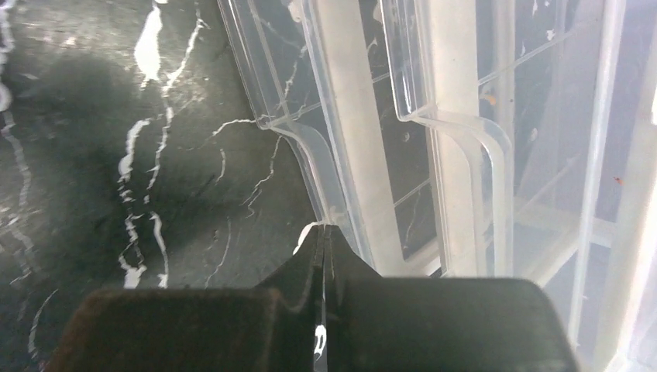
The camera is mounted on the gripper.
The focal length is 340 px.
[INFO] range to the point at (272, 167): 6.9 inches
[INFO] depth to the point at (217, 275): 6.8 inches
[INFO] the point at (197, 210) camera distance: 6.2 inches
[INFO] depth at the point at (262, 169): 6.8 inches
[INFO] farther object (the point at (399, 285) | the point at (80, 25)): the point at (80, 25)
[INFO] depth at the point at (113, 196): 5.4 inches
